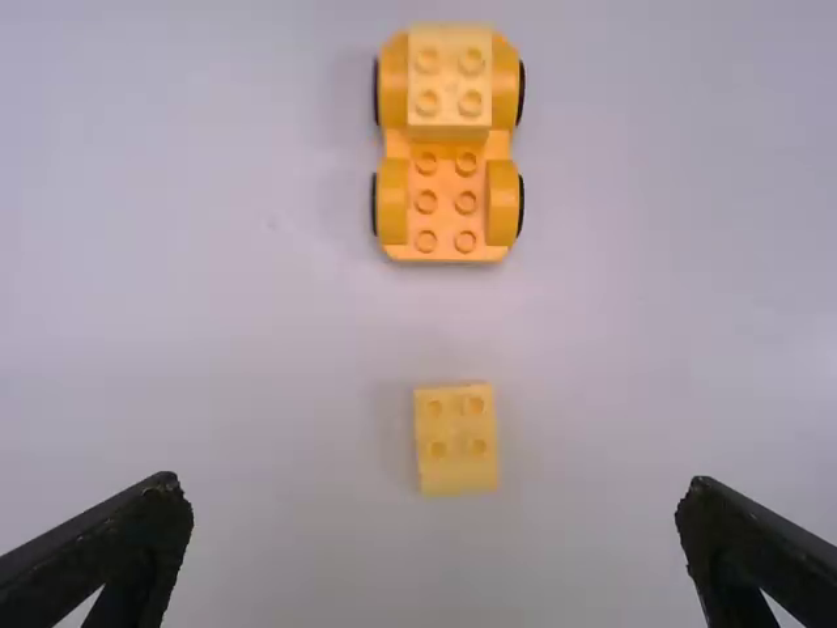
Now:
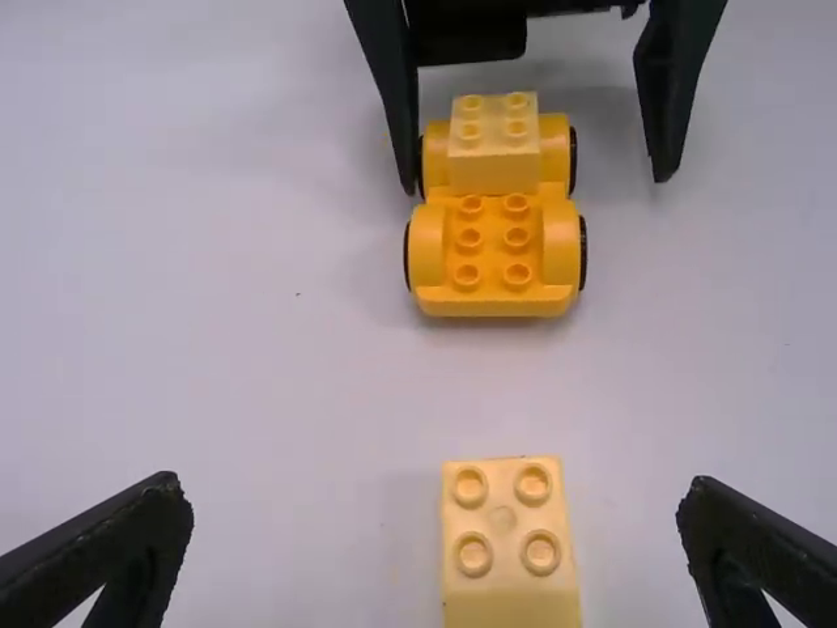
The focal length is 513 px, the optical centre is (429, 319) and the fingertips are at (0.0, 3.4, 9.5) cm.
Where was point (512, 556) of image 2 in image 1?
[460, 454]
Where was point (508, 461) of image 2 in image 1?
[458, 394]
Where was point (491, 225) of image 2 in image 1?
[445, 187]
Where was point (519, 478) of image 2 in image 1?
[466, 407]
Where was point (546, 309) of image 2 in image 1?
[488, 261]
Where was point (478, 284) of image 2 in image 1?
[434, 248]
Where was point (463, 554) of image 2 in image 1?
[431, 454]
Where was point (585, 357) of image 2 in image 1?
[514, 290]
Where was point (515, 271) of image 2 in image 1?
[465, 237]
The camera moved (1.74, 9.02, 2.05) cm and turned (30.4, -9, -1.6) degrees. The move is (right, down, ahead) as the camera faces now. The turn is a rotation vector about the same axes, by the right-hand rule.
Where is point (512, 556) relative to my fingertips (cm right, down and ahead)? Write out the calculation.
Match in image 1: (460, 454)
Lens distortion: small
Without the rotation = (460, 454) rotated by (-30.4, 9, 1.6) degrees = (562, 848)
Shift in y = 848 - 556 = 292 px
Pixels from centre = 848 - 319 = 529 px
Depth = (focal length * move down - pixels from centre * move ahead) / shift = (513 * 9.02 - 529 * 2.05) / 292 = (4627.26 - 1084.45) / 292 = 3542.81 / 292 = 12.1 cm
Right of the camera = (x - centre x) * depth / focal length = (512 - 429) * 12.1 / 513 = 2.0 cm
Down from the camera = (y - centre y) * depth / focal length = (556 - 319) * 12.1 / 513 = 5.6 cm
Offset = (right, down, depth) - fingertips = (2.0, 5.6, 12.1) - (0.0, 3.4, 9.5) = (2.0, 2.2, 2.6) cm
Would the fingertips close on that exact spot? no
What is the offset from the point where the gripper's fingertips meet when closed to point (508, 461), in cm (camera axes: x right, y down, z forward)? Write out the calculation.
Match in image 1: (458, 394)
Lens distortion: small
Without the rotation = (458, 394) rotated by (-30.4, 9, 1.6) degrees = (554, 740)
Shift in y = 740 - 461 = 279 px
Pixels from centre = 740 - 319 = 421 px
Depth = (focal length * move down - pixels from centre * move ahead) / shift = (513 * 9.02 - 421 * 2.05) / 279 = (4627.26 - 863.05) / 279 = 3764.21 / 279 = 13.5 cm
Right of the camera = (x - centre x) * depth / focal length = (508 - 429) * 13.5 / 513 = 2.1 cm
Down from the camera = (y - centre y) * depth / focal length = (461 - 319) * 13.5 / 513 = 3.7 cm
Offset = (right, down, depth) - fingertips = (2.1, 3.7, 13.5) - (0.0, 3.4, 9.5) = (2.1, 0.3, 4.0) cm
Would the fingertips close on that exact spot? no
